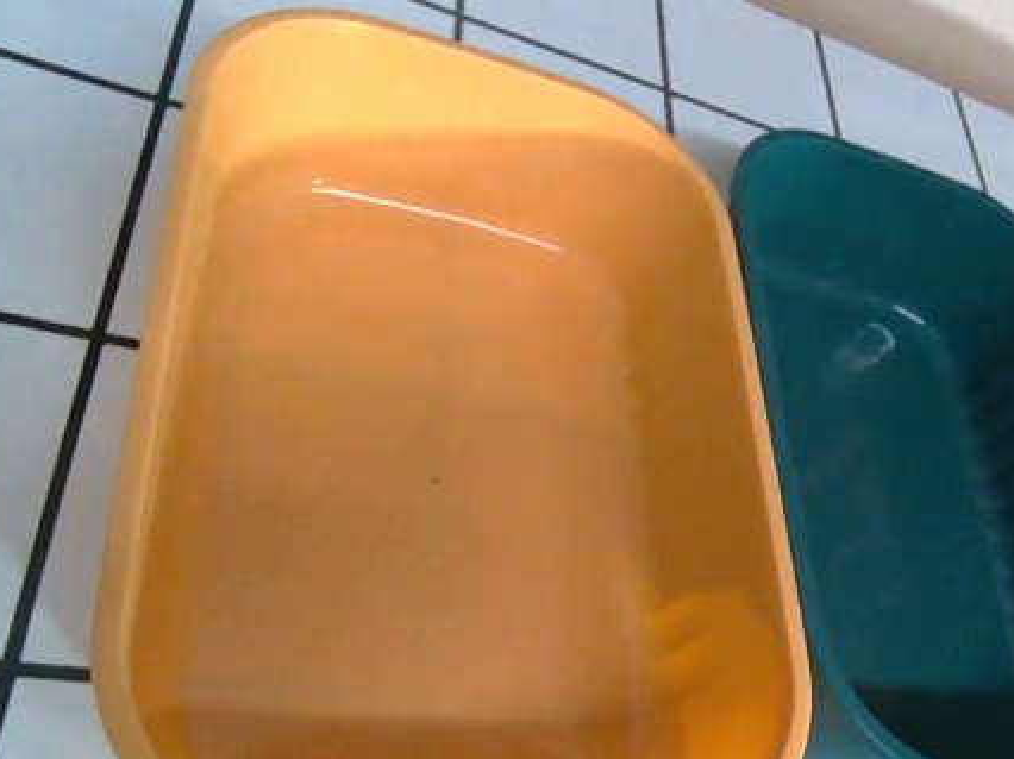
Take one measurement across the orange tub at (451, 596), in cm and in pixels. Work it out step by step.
True span ~ 15.8 cm
Edge pixels: (131, 416), (782, 519)
Span in pixels = sqrt((782 - 131)**2 + (519 - 416)**2) = 659 px
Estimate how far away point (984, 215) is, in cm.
38.4
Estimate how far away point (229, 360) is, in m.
0.279
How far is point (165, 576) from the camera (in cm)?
24.3
